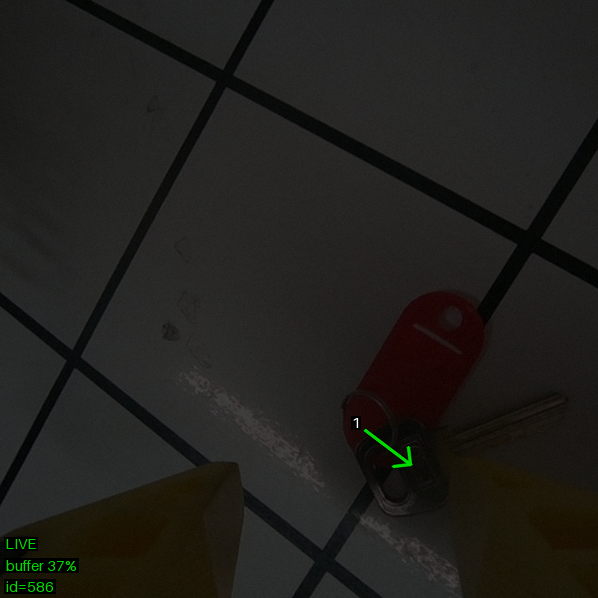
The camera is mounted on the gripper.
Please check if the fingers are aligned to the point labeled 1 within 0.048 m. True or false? true
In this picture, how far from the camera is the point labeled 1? From the viewpoint of this photo, the point labeled 1 is 0.13 m away.
